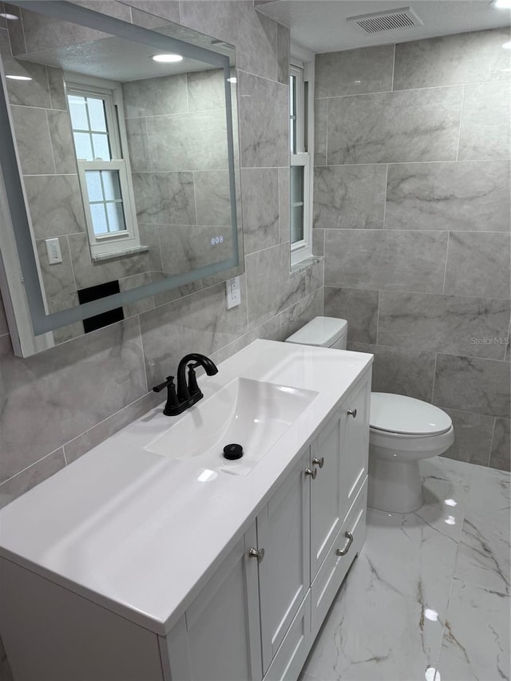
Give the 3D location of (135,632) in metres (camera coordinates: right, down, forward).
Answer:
(-0.21, 0.52, 0.85)

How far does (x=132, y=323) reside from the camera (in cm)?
142

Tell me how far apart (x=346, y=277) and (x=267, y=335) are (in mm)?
787

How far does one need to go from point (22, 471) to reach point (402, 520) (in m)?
1.82

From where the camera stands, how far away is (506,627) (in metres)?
1.77

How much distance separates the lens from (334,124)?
2.53 meters

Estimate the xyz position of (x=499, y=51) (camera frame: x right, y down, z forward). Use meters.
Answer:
(1.08, -1.28, 2.13)

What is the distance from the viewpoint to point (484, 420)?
2617 millimetres

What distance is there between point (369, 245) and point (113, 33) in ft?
5.77

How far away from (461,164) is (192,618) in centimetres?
227

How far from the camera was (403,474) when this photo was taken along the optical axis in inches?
91.6

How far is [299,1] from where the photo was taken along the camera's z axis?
5.65 ft

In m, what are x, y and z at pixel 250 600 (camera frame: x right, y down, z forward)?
(-0.01, 0.61, 1.13)

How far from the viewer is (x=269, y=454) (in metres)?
1.25

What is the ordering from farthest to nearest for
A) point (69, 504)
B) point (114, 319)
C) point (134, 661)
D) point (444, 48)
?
point (444, 48)
point (114, 319)
point (69, 504)
point (134, 661)

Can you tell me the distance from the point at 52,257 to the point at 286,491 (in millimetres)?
817

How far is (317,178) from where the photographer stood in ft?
8.73

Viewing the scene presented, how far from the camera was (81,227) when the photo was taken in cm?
117

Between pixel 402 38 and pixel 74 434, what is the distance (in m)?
2.23

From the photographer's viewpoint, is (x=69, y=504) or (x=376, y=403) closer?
(x=69, y=504)

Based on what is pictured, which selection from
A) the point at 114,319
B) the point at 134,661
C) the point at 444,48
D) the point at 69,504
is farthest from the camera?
the point at 444,48

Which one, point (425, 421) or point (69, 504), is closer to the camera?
point (69, 504)

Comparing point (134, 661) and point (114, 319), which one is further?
point (114, 319)
